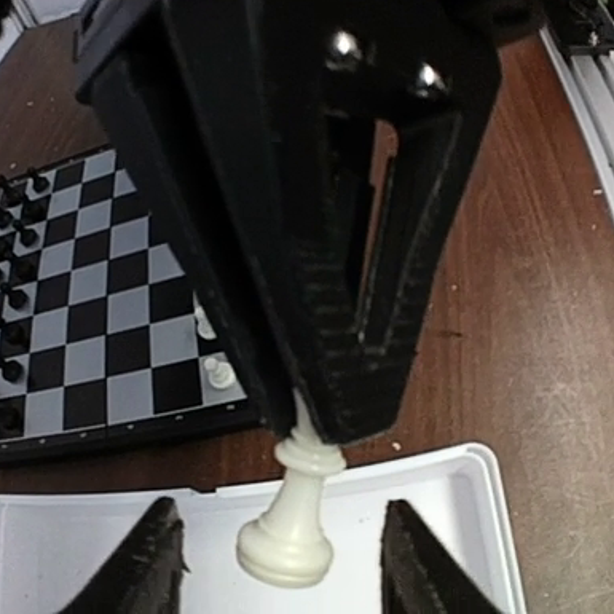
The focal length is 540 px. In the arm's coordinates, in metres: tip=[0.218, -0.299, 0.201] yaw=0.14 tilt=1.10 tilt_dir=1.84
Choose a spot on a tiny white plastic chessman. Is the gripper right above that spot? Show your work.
Tiny white plastic chessman: at (286, 551)
Spot straight below the gripper: (284, 525)
Error right in the image: about 0.000 m
Error up in the image: about -0.005 m
Image right, in the arm's axes = (cos(yaw), sin(yaw)) = (cos(0.14), sin(0.14)) = (0.990, 0.140)
Image up, in the arm's axes = (-sin(yaw), cos(yaw)) = (-0.140, 0.990)
Move = error right * image right + error up * image up = 0.000 * (0.990, 0.140) + (-0.005) * (-0.140, 0.990) = (0.001, -0.005) m
Goal = tip + move = (0.218, -0.299) + (0.001, -0.005) = (0.219, -0.304) m
Distance to move = sqrt(0.001^2 + (-0.005)^2) = 0.005 m
Lined up (within 0.02 m)? 0.005 < 0.02, so yes
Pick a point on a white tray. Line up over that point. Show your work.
White tray: at (45, 543)
Spot straight below the gripper: (284, 525)
Error right in the image: about -0.196 m
Error up in the image: about 0.007 m, after correcting for the viewing angle (in raw pixels, the point is below the landing spot)
Image right, in the arm's axes = (cos(yaw), sin(yaw)) = (cos(0.14), sin(0.14)) = (0.990, 0.140)
Image up, in the arm's axes = (-sin(yaw), cos(yaw)) = (-0.140, 0.990)
Move = error right * image right + error up * image up = -0.196 * (0.990, 0.140) + 0.007 * (-0.140, 0.990) = (-0.195, -0.021) m
Goal = tip + move = (0.218, -0.299) + (-0.195, -0.021) = (0.023, -0.320) m
Distance to move = sqrt((-0.195)^2 + (-0.021)^2) = 0.196 m
Lined up to begin with (within 0.02 m)? 0.196 >= 0.02, so no
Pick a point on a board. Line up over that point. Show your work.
Board: at (112, 354)
Spot straight below the gripper: (284, 525)
Error right in the image: about -0.156 m
Error up in the image: about 0.132 m
Image right, in the arm's axes = (cos(yaw), sin(yaw)) = (cos(0.14), sin(0.14)) = (0.990, 0.140)
Image up, in the arm's axes = (-sin(yaw), cos(yaw)) = (-0.140, 0.990)
Move = error right * image right + error up * image up = -0.156 * (0.990, 0.140) + 0.132 * (-0.140, 0.990) = (-0.173, 0.109) m
Goal = tip + move = (0.218, -0.299) + (-0.173, 0.109) = (0.045, -0.190) m
Distance to move = sqrt((-0.173)^2 + 0.109^2) = 0.204 m
Lined up to begin with (within 0.02 m)? 0.204 >= 0.02, so no
